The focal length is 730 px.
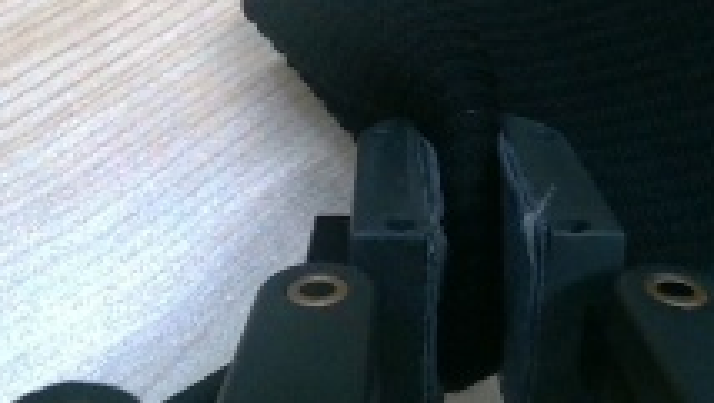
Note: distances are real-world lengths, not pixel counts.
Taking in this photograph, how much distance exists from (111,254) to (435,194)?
5.9 cm

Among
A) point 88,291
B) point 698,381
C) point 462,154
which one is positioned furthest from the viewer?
point 88,291

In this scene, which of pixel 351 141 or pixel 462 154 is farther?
pixel 351 141

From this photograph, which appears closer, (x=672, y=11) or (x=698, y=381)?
(x=698, y=381)

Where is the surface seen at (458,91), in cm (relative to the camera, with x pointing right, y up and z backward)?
(1.4, 1.5, -9.5)

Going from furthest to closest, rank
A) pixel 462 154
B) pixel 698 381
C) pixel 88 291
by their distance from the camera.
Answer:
pixel 88 291 → pixel 462 154 → pixel 698 381

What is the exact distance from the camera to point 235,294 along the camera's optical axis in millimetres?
114

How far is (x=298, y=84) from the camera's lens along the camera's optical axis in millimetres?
126

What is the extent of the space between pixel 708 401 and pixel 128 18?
0.373 feet

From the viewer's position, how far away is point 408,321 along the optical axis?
78mm

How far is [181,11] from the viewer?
132 millimetres

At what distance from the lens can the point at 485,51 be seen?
0.103m

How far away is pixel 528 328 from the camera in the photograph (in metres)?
0.077

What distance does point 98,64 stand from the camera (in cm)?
12.9

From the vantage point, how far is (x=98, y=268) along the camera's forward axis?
0.117 m

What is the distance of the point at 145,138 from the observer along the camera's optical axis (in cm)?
12.4

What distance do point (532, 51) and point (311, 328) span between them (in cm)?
5.8

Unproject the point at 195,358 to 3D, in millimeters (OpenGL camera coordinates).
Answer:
(-24, -23, -111)

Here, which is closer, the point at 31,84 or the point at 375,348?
the point at 375,348

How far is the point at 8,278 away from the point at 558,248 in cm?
8.7

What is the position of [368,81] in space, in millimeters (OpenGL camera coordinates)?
(2, 17, -99)

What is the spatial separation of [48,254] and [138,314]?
0.060 ft
